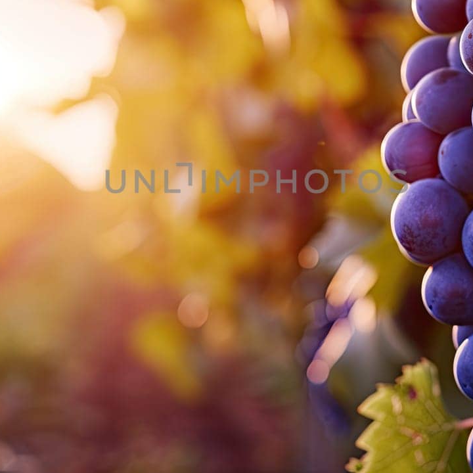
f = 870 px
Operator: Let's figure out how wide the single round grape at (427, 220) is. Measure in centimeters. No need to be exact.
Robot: Approximately 2 cm.
